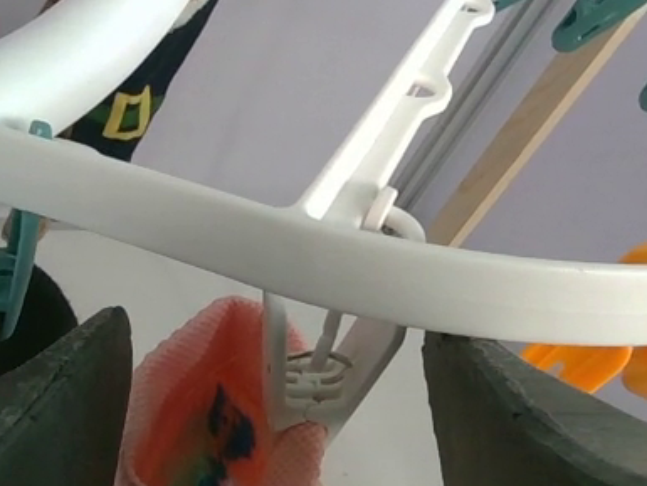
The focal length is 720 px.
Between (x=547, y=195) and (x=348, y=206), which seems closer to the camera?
(x=348, y=206)

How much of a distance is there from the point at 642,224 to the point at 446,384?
737 mm

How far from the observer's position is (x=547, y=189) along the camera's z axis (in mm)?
881

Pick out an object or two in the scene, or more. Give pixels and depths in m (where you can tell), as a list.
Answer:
- white clip [325, 370]: 0.152 m
- ring [510, 276]

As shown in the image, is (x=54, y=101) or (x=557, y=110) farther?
(x=557, y=110)

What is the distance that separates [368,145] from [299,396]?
57 millimetres

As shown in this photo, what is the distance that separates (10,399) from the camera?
9.4cm

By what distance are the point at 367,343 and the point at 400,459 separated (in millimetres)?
645

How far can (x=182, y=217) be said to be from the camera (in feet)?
0.407

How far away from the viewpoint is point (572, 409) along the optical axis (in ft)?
0.306

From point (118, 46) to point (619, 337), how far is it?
0.408 feet

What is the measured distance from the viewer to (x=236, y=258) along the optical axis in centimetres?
12.3

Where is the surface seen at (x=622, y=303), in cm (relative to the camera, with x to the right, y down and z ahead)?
(5.1, 1.0, 12.5)

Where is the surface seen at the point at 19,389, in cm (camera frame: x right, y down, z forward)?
(-4.2, 2.0, 9.8)

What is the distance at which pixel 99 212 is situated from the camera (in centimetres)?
12.7

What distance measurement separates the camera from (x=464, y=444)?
4.61 inches

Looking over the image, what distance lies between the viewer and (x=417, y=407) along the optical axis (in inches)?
32.34

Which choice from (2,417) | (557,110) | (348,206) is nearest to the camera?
(2,417)
